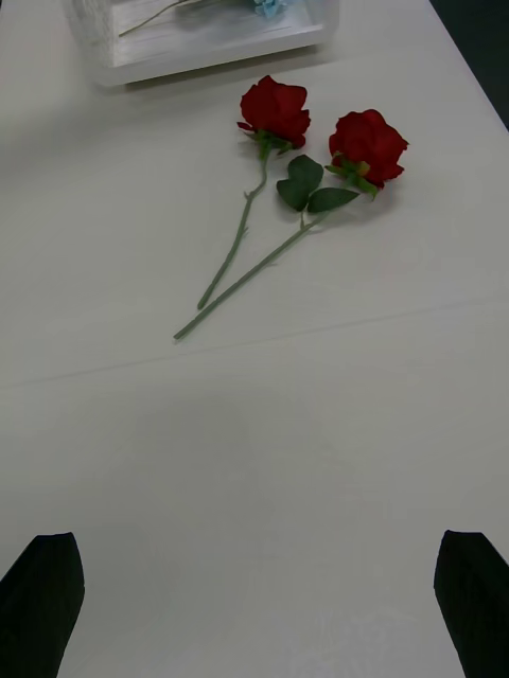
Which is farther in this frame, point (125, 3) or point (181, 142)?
point (125, 3)

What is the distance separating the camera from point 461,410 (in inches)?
14.89

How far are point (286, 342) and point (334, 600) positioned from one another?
22.9 centimetres

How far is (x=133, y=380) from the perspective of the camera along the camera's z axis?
1.407ft

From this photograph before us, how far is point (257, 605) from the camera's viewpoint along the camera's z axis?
1.093ft

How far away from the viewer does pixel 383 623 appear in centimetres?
31.8

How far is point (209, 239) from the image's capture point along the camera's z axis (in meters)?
0.493

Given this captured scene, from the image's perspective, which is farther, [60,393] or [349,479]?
[60,393]

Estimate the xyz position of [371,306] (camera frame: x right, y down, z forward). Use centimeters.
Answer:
(12.7, -3.5, 43.3)

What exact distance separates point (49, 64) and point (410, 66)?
0.578 metres

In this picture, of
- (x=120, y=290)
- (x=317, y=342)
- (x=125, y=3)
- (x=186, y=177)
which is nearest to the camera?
(x=317, y=342)

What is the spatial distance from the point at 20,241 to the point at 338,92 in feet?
1.555

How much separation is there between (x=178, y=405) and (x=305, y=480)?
0.141m

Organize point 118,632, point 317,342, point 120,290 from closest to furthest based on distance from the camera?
point 118,632 < point 317,342 < point 120,290

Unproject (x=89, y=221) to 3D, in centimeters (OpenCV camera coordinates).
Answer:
(-20.3, -15.1, 52.8)

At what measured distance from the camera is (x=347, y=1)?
0.667 meters

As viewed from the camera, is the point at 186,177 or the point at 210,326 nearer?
the point at 210,326

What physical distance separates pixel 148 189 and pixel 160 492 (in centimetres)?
37.6

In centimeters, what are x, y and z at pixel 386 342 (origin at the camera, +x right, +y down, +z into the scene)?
(13.7, 0.2, 41.4)

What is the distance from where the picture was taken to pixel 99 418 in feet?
1.362

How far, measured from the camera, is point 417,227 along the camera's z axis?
1.534ft

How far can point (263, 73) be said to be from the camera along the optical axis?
0.614 metres

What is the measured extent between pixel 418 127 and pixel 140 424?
49.8cm
